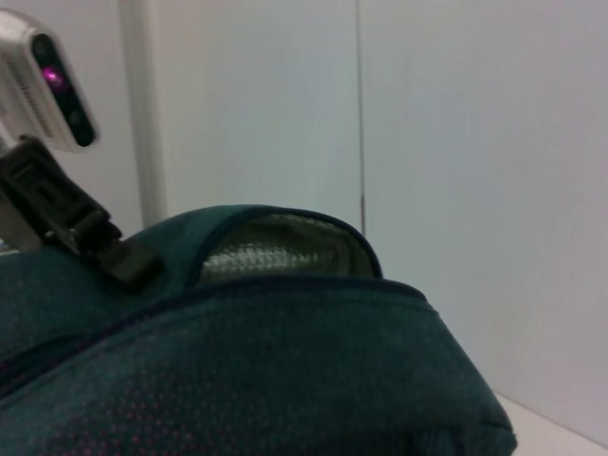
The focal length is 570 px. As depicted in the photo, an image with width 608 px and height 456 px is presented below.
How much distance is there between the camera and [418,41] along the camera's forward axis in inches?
18.17

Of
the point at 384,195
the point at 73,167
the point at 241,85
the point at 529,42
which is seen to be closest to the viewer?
the point at 529,42

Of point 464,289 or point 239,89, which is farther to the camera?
point 239,89

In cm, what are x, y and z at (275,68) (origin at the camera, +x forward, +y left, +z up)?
(67.4, 4.1, 18.9)

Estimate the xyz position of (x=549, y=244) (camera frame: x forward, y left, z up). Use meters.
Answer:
(0.403, -0.166, -0.010)

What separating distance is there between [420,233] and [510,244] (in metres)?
0.094

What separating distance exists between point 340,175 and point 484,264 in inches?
7.76

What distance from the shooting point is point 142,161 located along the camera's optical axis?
1233mm

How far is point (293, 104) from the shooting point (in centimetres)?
65.2

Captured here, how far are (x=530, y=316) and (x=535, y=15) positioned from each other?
211 millimetres

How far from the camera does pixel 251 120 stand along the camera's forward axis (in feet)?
2.450

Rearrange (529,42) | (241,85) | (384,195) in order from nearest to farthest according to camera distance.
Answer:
1. (529,42)
2. (384,195)
3. (241,85)

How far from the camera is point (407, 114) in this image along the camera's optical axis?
48.9cm

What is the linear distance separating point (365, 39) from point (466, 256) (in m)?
0.211

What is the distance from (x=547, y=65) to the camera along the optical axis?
0.376 meters

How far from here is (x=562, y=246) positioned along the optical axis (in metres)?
0.395

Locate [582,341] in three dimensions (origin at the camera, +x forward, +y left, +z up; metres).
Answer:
(0.400, -0.188, -0.077)

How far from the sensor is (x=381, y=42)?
0.496 meters

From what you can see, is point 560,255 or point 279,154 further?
point 279,154

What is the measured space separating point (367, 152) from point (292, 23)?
0.595 ft

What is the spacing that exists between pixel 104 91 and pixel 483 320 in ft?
3.211

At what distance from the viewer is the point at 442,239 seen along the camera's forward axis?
0.487 metres

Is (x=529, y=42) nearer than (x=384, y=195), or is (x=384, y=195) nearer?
(x=529, y=42)
